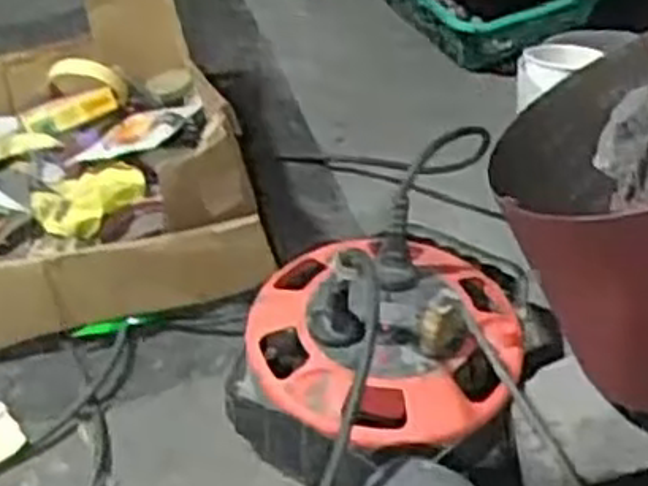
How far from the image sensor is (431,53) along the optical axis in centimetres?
125.1

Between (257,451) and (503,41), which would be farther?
(503,41)

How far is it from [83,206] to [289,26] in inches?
16.99

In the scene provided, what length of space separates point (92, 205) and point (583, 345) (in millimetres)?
477

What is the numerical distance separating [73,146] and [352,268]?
408mm

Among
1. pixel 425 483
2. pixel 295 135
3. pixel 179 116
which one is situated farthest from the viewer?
pixel 295 135

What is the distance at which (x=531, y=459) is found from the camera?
725 millimetres

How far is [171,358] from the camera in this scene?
873mm

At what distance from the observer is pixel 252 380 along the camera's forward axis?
2.524 ft

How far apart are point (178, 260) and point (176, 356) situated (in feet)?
0.266

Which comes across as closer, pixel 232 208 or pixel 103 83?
pixel 232 208

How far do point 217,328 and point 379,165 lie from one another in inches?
9.94

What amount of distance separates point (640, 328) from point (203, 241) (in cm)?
36.7

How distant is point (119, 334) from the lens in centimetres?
87.6

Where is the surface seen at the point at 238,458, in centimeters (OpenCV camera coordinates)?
(-6.5, 16.4, 80.9)

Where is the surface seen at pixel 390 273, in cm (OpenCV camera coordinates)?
(5.1, 2.3, 80.9)

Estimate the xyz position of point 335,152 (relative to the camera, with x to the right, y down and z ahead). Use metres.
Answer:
(0.011, -0.093, 1.081)

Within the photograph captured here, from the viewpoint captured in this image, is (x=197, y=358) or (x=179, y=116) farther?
(x=179, y=116)

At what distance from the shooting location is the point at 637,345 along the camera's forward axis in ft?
2.093

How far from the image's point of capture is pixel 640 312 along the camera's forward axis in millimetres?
623

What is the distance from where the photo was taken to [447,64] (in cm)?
123.5

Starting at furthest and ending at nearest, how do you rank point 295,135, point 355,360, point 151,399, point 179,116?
point 295,135, point 179,116, point 151,399, point 355,360

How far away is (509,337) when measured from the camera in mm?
774
